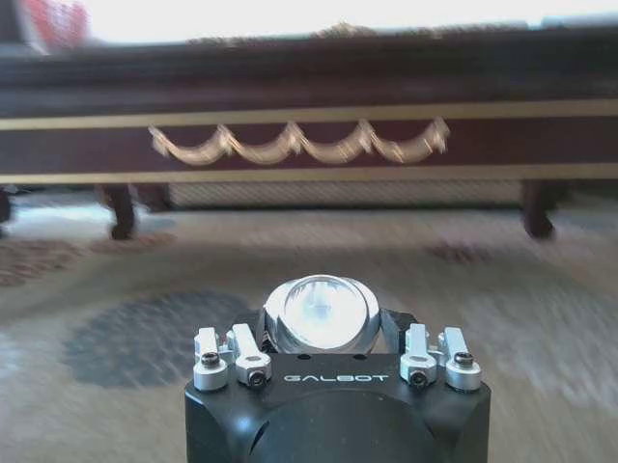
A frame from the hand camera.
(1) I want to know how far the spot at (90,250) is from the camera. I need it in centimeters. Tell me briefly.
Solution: Roughly 129.5 cm from the viewpoint.
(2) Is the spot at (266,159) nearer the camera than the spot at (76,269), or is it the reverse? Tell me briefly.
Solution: The spot at (266,159) sits closer.
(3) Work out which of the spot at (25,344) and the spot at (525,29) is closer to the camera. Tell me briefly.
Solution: Going with the spot at (525,29).
